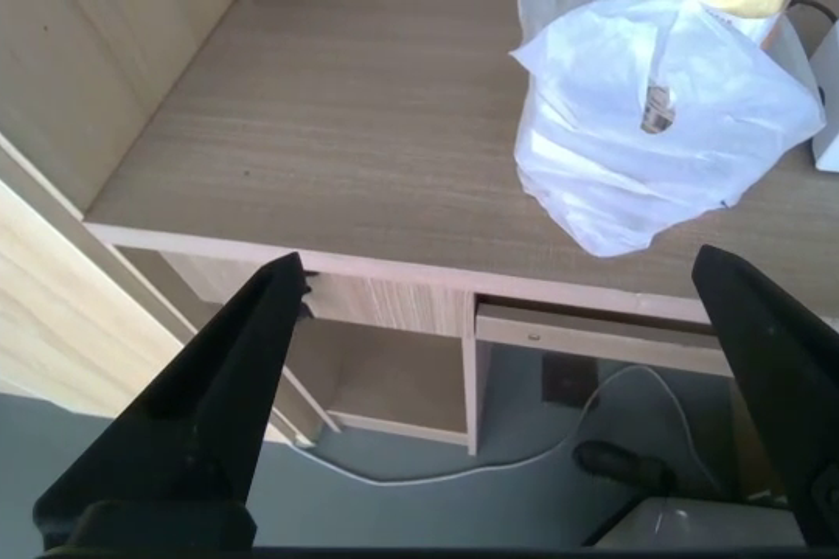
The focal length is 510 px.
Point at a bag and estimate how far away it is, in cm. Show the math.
Pixel: (668, 114)
Edges: (519, 128), (821, 128)
Size in pixels = 821 - 519 = 302 px
True size ≈ 18.6 cm
Distance from the camera = focal length * true size / size in pixels = 510 * 18.6 / 302 = 31.4 cm
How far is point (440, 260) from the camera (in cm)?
37.9
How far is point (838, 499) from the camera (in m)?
0.079
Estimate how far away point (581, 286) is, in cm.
36.6
